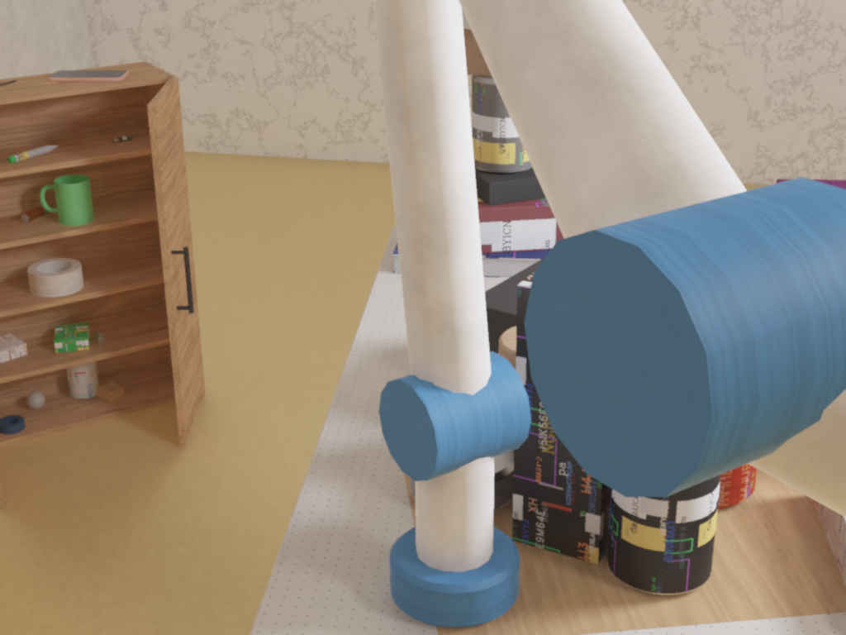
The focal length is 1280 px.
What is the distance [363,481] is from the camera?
1048mm

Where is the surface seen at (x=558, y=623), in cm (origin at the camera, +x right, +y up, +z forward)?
(9.2, -20.7, 87.2)

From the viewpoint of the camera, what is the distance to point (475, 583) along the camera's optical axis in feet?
2.808

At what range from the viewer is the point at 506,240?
1466 mm

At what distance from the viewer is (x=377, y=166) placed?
15.436ft

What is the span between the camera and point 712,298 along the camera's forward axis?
29.6cm

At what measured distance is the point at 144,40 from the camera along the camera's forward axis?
4783 millimetres

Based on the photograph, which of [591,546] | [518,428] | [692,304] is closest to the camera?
[692,304]

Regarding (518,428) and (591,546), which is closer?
(518,428)

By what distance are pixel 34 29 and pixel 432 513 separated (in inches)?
157.64

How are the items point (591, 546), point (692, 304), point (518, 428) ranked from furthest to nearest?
point (591, 546) → point (518, 428) → point (692, 304)

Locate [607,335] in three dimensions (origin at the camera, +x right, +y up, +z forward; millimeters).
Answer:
(46, -4, 318)

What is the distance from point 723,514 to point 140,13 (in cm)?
416.3

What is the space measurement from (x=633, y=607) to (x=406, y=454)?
197 millimetres

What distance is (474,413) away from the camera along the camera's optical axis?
81.8 centimetres

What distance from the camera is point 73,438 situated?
280.4 cm

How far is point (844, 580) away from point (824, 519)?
7.0 cm

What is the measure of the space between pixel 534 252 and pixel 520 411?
651 mm

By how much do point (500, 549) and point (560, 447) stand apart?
8.4cm

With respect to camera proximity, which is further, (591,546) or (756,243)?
(591,546)

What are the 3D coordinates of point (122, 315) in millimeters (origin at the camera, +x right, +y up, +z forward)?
(-704, 5, 3009)

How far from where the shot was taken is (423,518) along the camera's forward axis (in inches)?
34.03

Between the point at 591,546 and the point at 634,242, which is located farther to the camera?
the point at 591,546
